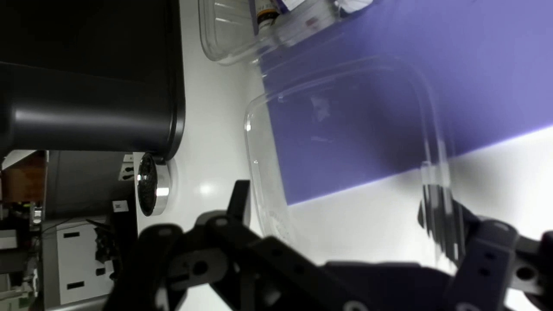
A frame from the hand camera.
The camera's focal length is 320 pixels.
Check whether the distance from the camera to point (54, 245) is below 5.1 ft. Write 1 for yes and 0 for no.
Answer:
0
How far is point (82, 178) from where the picture was taken?
Answer:
8.4 ft.
how far between point (37, 191) and point (82, 178)
Answer:
1.7 ft.
Which has more distance from the camera: point (376, 167) or point (150, 209)?
Answer:
Point (150, 209).
So how far is point (376, 167) from point (150, 209)?
Answer:
1.1 ft.
Is point (37, 191) less than 4.8 ft away from where the picture was taken? Write 1 for yes and 0 for no.
Answer:
0
